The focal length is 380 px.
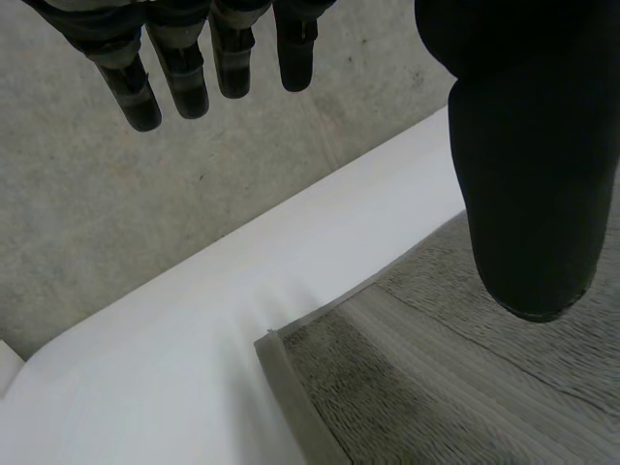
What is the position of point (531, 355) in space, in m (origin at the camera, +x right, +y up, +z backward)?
(0.112, -0.061, -0.192)

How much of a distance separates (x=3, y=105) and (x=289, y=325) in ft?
1.57

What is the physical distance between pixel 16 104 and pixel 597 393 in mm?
643

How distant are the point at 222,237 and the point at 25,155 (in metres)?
0.29

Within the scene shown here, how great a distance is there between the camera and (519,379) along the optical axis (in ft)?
0.60

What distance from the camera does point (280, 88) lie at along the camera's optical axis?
60.0cm

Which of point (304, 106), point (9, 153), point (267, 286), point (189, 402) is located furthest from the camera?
point (304, 106)

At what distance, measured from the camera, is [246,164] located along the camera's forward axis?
609 mm

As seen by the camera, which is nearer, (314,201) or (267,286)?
(267,286)

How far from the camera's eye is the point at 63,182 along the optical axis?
1.720 feet

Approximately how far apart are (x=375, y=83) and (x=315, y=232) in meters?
0.34

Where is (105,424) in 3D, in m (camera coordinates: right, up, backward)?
(-0.166, -0.153, -0.305)

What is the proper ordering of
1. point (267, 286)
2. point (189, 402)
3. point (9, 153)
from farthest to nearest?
point (9, 153) > point (267, 286) > point (189, 402)

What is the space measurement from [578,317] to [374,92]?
0.55 meters

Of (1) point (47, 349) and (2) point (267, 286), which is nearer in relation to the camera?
(2) point (267, 286)

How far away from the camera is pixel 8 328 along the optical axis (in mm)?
543

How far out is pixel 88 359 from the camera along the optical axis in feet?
1.42

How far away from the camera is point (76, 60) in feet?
1.63

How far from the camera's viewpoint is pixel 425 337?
0.23m

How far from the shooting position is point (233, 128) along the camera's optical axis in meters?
0.59

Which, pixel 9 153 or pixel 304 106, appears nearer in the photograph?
pixel 9 153

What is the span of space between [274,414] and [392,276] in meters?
0.14

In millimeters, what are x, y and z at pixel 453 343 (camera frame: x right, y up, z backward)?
(83, -63, -220)
